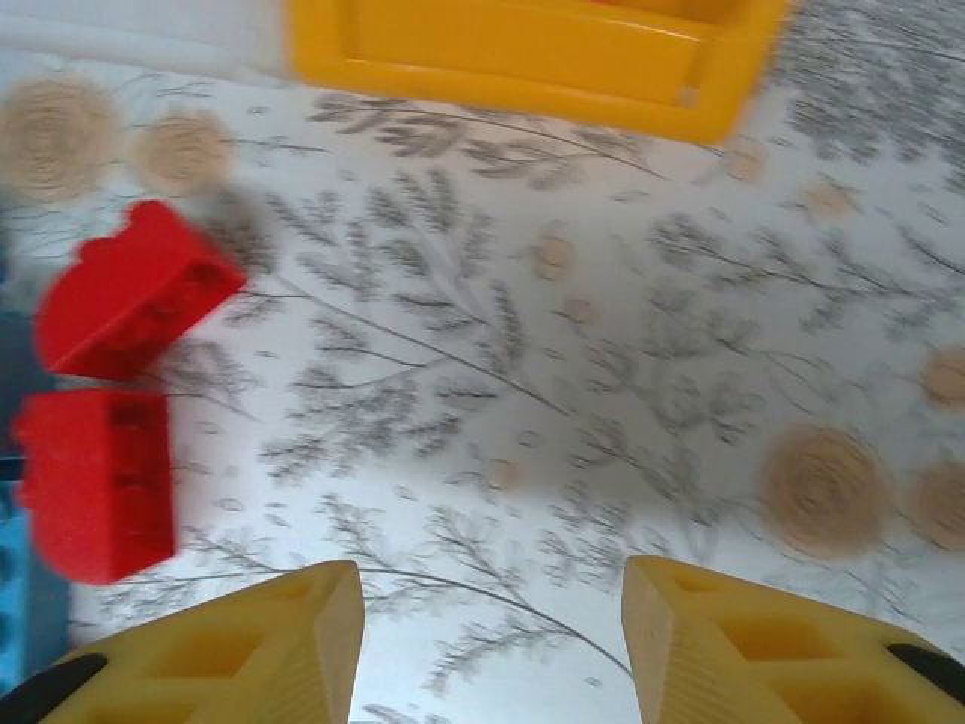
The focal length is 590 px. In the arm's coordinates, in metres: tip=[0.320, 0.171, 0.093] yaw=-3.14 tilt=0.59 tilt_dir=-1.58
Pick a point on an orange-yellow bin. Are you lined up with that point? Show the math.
Orange-yellow bin: pixel (528, 62)
Spot straight below the gripper: (488, 524)
Offset right in the image ≈ 0.012 m
Offset up in the image ≈ 0.120 m
Image right, in the arm's axes = (cos(yaw), sin(yaw)) = (cos(-3.14), sin(-3.14)) = (-1.000, -0.002)
Image up, in the arm's axes = (-sin(yaw), cos(yaw)) = (0.002, -1.000)
Move = offset right × image right + offset up × image up = 0.012 × (-1.000, -0.002) + 0.120 × (0.002, -1.000) = (-0.012, -0.120) m
New position = tip + move = (0.320, 0.171) + (-0.012, -0.120) = (0.308, 0.051) m
Length of the move = √((-0.012)² + (-0.120)²) = 0.121 m
Lined up (within 0.02 m)? 0.121 ≥ 0.02, so no
